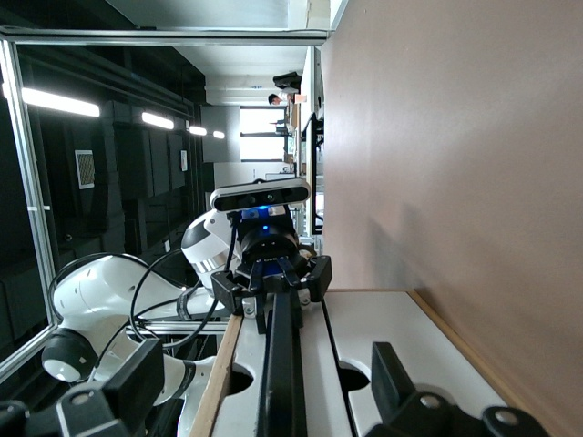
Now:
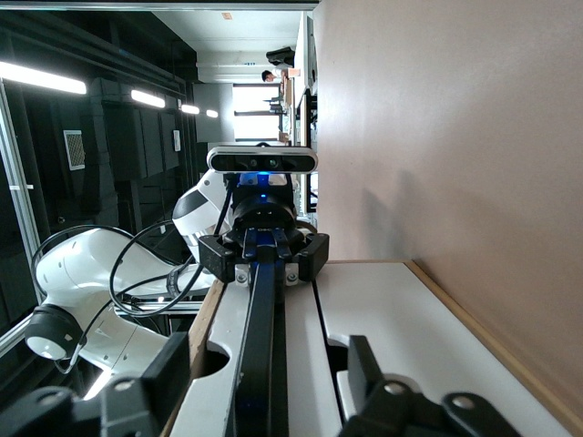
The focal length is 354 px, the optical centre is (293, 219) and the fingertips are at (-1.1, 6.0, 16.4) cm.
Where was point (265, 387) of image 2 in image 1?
[289, 403]
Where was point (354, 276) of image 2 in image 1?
[359, 304]
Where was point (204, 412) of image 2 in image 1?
[236, 425]
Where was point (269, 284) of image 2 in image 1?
[285, 311]
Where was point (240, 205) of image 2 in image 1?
[246, 238]
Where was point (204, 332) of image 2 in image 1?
[230, 355]
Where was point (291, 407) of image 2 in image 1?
[309, 422]
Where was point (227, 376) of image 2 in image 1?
[253, 394]
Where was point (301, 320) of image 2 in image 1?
[314, 345]
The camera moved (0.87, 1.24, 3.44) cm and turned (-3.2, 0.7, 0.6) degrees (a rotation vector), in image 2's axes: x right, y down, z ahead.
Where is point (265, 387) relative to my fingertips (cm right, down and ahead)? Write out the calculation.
Match in image 1: (289, 403)
Lens distortion: small
With the camera's turn undone = (289, 403) rotated by (3.2, -0.7, -0.6) degrees = (287, 379)
Disparity in x = 287 - 265 = 22 px
Pixels from centre = 287 - 293 = -6 px
Depth = (focal length × move right - pixels from centre × move ahead) / disparity = (354 × 0.87 - (-6) × 3.44) / 22 = (307.98 - (-20.64)) / 22 = 328.62 / 22 = 14.9 cm
Right of the camera = (x - centre x) × depth / focal length = (265 - 293) × 14.9 / 354 = -1.2 cm
Down from the camera = (y - centre y) × depth / focal length = (387 - 219) × 14.9 / 354 = 7.1 cm
From the fingertips = (right, down, depth) - fingertips = (-1.2, 7.1, 14.9) - (-1.1, 6.0, 16.4) = (-0.1, 1.1, -1.5) cm
Between the fingers? maybe
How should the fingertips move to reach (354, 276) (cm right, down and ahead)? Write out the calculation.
Match in image 1: (359, 304)
Lens distortion: small
With the camera's turn undone = (359, 304) rotated by (3.2, -0.7, -0.6) degrees = (355, 283)
Disparity in y = 283 - 276 = 7 px, too small to triangulate
Estimated depth ≈ 33.6 cm
Right of the camera = (x - centre x) × depth / focal length = (354 - 293) × 33.6 / 354 = 5.8 cm
Down from the camera = (y - centre y) × depth / focal length = (276 - 219) × 33.6 / 354 = 5.4 cm
From the fingertips = (right, down, depth) - fingertips = (5.8, 5.4, 33.6) - (-1.1, 6.0, 16.4) = (6.9, -0.6, 17.2) cm
Between the fingers? no
